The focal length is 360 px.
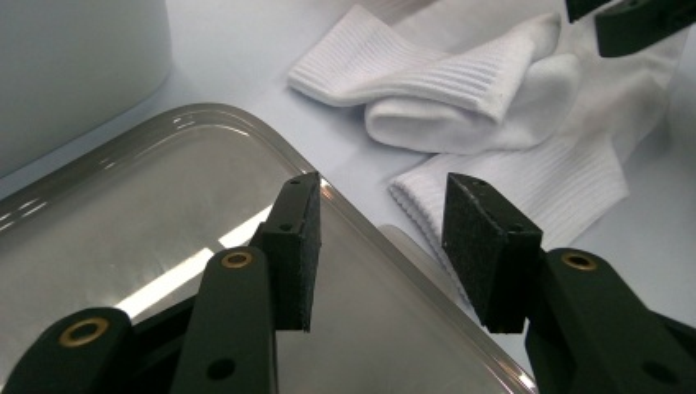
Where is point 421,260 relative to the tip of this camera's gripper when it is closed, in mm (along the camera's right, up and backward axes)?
(21, -20, -37)

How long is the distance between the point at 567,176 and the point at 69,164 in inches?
8.85

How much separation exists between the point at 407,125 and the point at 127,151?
4.61 inches

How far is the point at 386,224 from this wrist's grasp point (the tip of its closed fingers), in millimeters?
42

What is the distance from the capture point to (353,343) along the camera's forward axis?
0.13 m

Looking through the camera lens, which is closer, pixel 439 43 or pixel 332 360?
pixel 332 360

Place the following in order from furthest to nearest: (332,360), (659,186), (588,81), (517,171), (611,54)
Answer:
(588,81) > (659,186) > (517,171) > (611,54) > (332,360)

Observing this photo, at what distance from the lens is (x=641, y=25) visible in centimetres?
13.6

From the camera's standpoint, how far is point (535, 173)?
183 millimetres

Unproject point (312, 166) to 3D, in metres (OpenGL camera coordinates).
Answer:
(-0.015, 0.013, -0.157)

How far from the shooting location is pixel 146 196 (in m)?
0.14

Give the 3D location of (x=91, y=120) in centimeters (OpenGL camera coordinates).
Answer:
(-9.8, 2.9, -13.6)

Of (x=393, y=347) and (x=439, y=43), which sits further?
(x=439, y=43)

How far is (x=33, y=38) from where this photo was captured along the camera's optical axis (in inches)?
3.82

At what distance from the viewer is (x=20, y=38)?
9.5 centimetres

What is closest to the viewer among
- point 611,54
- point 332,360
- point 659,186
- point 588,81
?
point 332,360

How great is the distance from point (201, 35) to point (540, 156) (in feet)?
0.60

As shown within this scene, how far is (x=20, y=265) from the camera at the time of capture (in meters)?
0.12

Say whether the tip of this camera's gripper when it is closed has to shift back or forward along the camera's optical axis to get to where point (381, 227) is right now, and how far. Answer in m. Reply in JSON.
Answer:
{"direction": "forward", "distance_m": 0.040}

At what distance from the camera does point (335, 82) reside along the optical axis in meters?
0.18

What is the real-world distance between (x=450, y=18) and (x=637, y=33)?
0.11 metres

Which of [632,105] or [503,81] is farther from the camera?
[632,105]

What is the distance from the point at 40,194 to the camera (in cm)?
12.6

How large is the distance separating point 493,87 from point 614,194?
88 mm

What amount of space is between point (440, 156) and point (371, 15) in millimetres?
101

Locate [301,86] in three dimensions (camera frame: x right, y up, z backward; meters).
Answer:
(-0.022, 0.054, -0.176)

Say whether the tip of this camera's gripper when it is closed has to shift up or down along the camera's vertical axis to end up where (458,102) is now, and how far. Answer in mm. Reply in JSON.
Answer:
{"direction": "up", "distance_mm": 47}
